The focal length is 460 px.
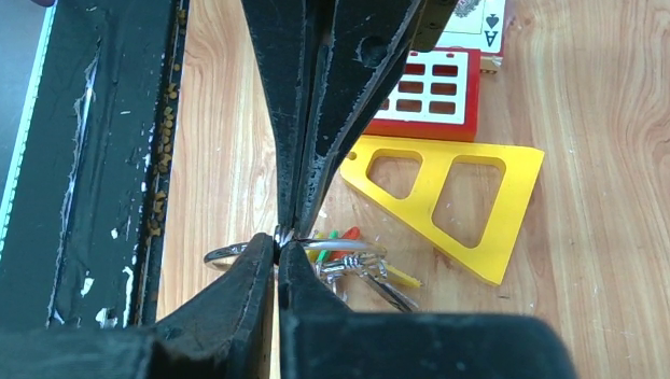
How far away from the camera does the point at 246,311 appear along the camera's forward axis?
87 millimetres

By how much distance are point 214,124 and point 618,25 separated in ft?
1.03

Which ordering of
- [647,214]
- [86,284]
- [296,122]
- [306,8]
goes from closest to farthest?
[306,8] < [296,122] < [647,214] < [86,284]

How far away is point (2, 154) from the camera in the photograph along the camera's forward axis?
0.38 metres

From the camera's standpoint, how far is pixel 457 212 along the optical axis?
1.073 feet

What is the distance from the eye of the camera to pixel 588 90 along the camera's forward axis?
346 mm

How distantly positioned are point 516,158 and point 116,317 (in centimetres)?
30.5

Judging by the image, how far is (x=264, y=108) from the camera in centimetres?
36.8

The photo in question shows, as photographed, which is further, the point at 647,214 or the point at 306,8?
the point at 647,214

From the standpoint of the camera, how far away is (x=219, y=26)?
39.6 cm

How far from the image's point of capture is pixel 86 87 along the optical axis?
38.7cm

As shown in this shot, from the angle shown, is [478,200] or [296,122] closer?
[296,122]

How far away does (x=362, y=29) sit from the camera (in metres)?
0.11

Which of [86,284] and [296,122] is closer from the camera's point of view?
[296,122]

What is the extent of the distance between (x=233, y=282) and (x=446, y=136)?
9.67 inches

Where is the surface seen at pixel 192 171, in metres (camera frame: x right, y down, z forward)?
(-0.113, -0.014, 0.357)

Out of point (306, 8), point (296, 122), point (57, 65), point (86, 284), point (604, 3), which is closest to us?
point (306, 8)

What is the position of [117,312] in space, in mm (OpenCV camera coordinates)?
(-162, 92, 330)

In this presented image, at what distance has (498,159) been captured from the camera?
0.32 m

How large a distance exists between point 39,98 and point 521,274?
16.36 inches

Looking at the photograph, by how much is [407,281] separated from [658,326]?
0.15 metres

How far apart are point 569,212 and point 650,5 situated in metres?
0.17

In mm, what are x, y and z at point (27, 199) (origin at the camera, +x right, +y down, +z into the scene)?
(-255, 8, 361)
